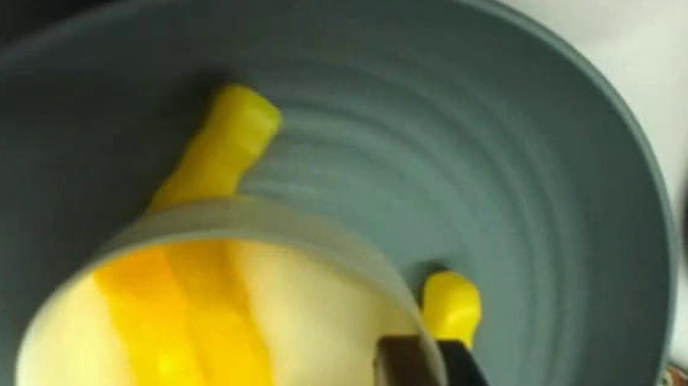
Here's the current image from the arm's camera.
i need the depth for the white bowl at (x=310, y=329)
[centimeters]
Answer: Approx. 18.3 cm.
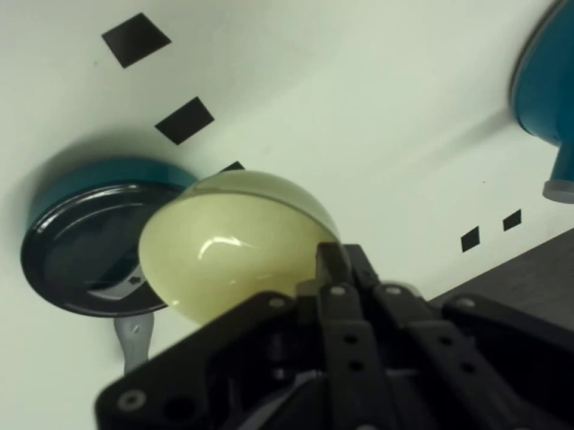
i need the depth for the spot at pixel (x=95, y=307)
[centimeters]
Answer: Approx. 26.3 cm.
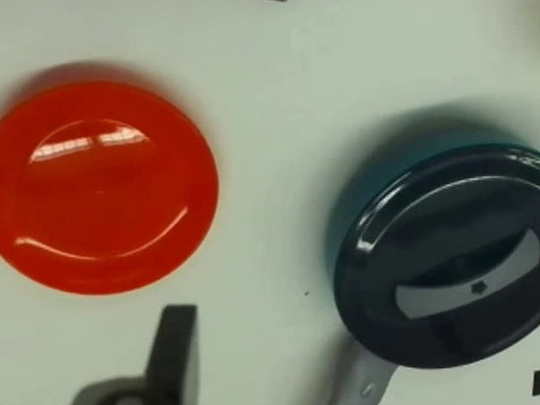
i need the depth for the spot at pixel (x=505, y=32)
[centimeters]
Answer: Approx. 31.4 cm.
